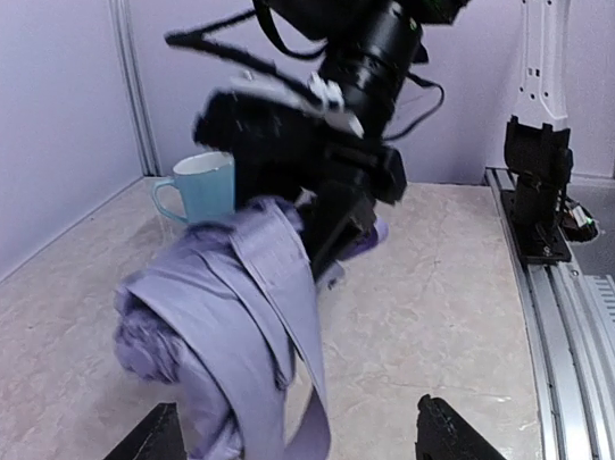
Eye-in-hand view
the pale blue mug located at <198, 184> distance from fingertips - 42.8 cm
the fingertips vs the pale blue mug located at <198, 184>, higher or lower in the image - lower
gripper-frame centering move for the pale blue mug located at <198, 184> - left: 11.9 cm, then down: 8.6 cm
